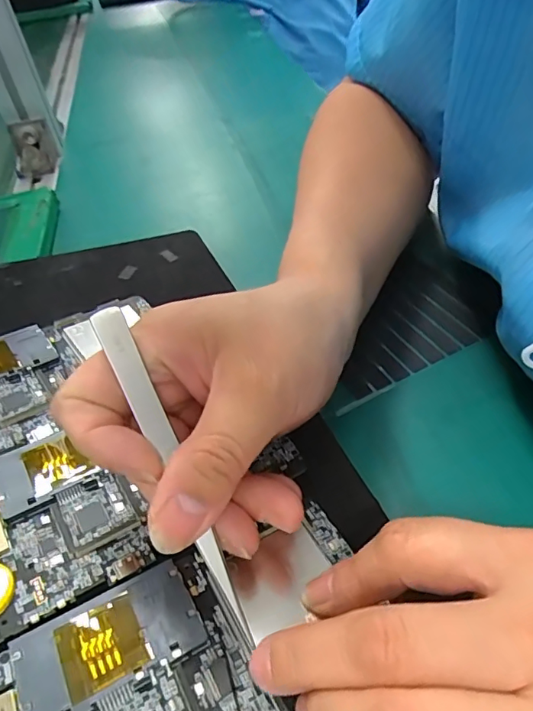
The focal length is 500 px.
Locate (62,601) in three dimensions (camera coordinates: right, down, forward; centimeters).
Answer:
(-7.1, 8.5, 17.4)

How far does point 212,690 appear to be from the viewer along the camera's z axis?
0.514ft

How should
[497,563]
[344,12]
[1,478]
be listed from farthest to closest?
[344,12] → [1,478] → [497,563]

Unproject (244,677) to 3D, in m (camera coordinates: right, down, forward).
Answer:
(-0.007, 0.103, 0.160)

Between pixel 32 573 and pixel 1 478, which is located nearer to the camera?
pixel 32 573

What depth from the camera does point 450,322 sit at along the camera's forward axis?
0.296 metres

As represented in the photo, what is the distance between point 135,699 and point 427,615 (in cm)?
9.5

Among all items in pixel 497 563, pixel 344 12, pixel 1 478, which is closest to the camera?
pixel 497 563

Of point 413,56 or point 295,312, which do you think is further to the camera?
point 413,56

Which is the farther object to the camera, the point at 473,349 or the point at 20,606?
the point at 473,349

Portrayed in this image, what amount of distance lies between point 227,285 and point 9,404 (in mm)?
160

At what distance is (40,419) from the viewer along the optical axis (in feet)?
0.757

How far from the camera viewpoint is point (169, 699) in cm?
15.5

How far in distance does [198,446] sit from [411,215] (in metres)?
0.219

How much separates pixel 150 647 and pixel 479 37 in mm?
286

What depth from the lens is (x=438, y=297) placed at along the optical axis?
0.309m

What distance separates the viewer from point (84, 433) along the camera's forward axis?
15.9 cm

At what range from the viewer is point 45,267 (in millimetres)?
322

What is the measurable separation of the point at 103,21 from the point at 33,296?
836mm

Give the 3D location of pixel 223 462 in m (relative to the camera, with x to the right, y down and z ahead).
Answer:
(-0.013, 0.033, 0.155)

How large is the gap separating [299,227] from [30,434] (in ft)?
0.541

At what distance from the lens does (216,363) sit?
17.1 cm

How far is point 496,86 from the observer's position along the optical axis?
0.237m
